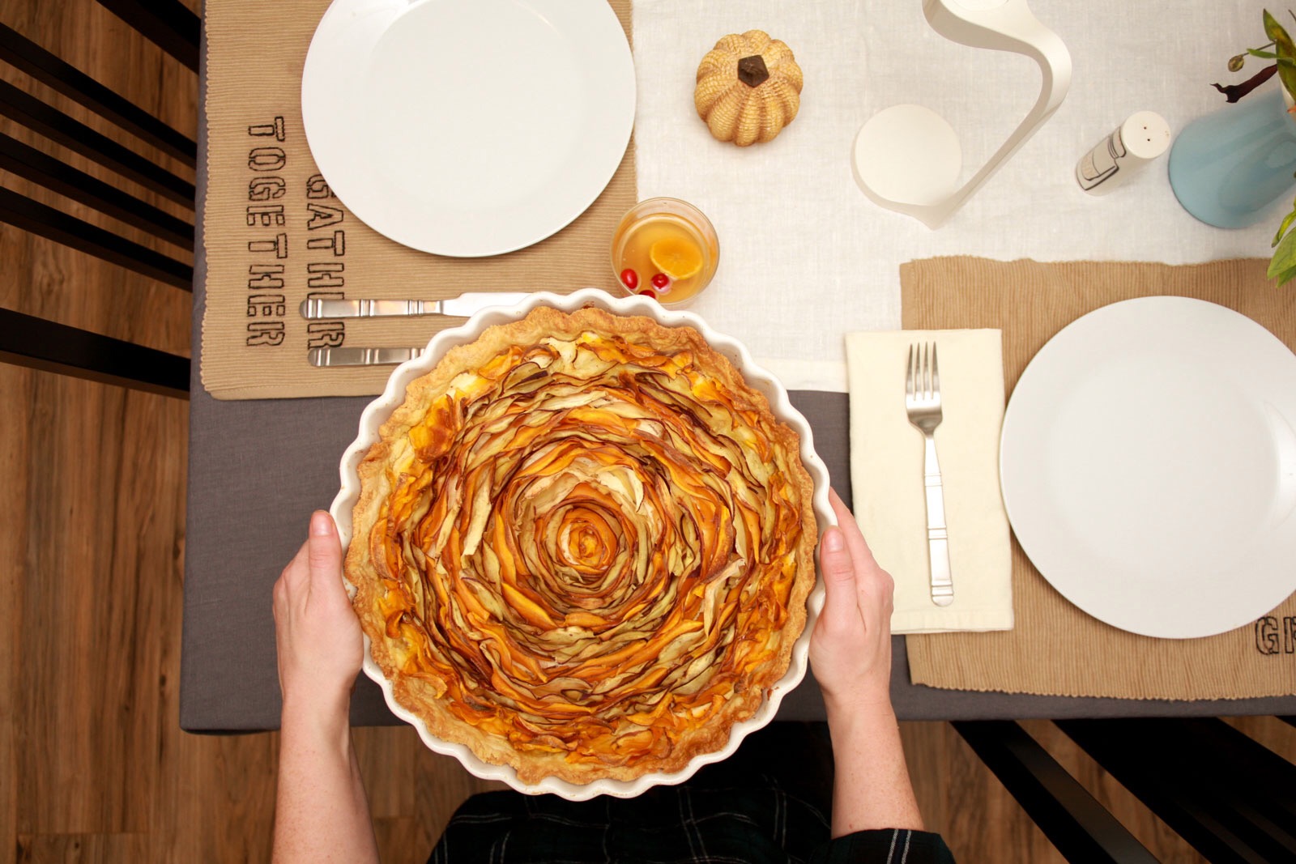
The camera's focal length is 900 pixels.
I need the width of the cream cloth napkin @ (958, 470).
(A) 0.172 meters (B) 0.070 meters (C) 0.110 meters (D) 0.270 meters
(C) 0.110 meters

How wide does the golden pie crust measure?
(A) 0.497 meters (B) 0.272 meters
(B) 0.272 meters

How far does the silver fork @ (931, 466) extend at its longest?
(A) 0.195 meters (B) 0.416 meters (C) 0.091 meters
(A) 0.195 meters

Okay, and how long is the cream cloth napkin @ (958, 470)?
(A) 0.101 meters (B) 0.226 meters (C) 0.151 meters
(B) 0.226 meters

